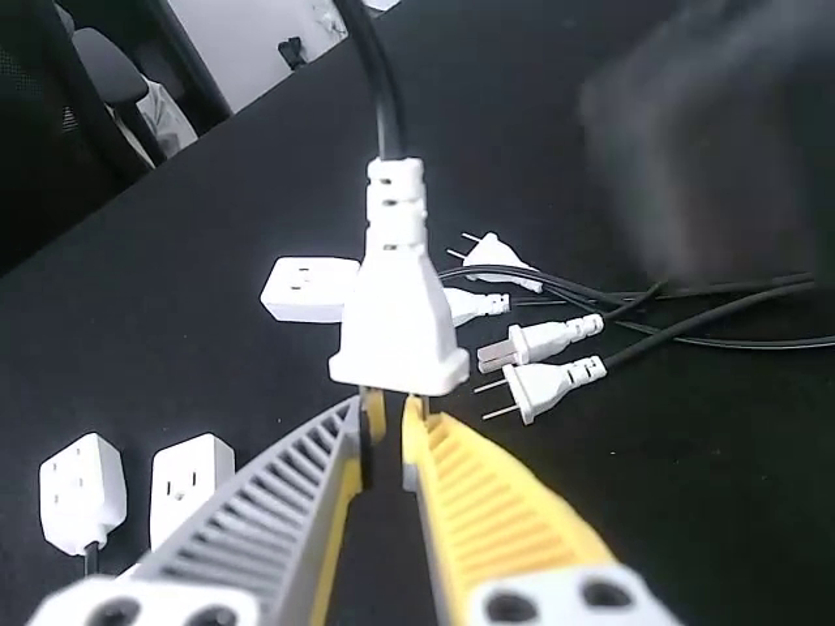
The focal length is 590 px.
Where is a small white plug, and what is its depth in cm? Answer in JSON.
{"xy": [531, 344], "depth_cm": 23.8}
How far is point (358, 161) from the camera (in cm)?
36.7
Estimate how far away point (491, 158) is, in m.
0.334
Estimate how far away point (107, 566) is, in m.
0.253
